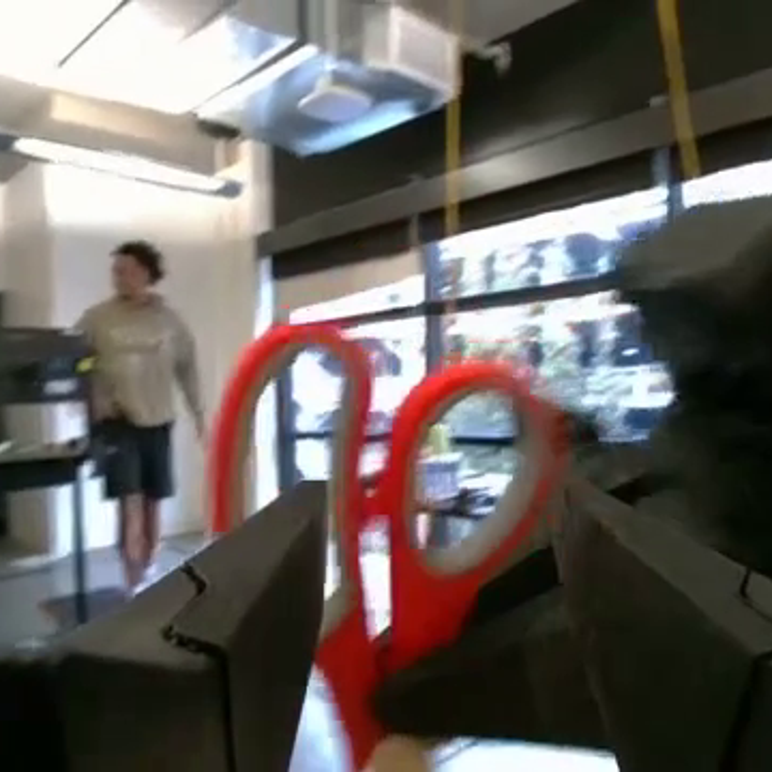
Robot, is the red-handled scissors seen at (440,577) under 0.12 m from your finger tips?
yes
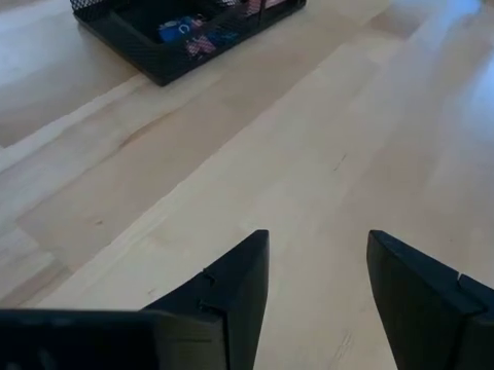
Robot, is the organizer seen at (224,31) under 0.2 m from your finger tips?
no
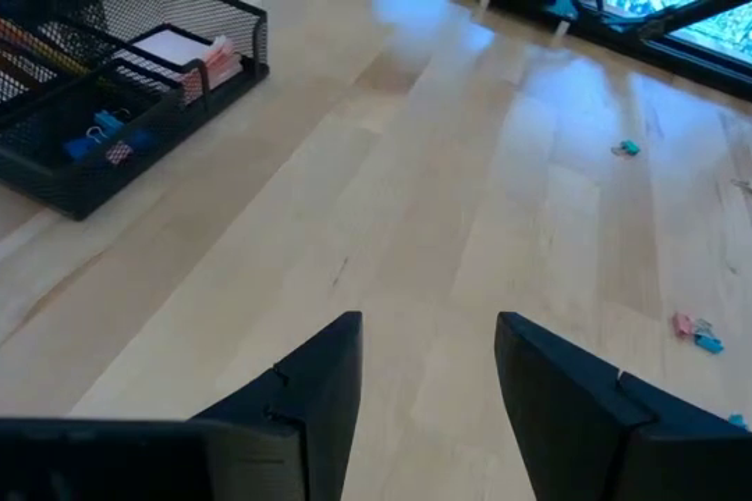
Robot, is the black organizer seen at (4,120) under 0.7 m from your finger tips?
yes
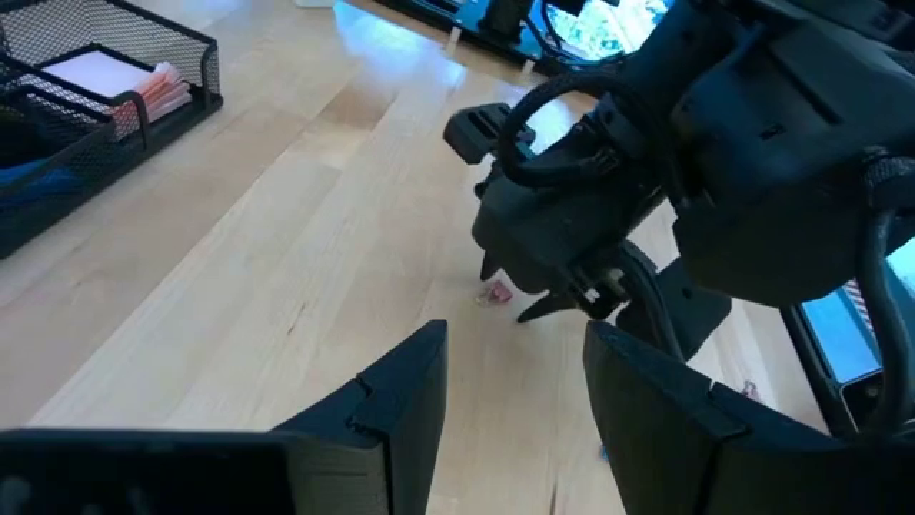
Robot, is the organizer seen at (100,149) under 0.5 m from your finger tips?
yes
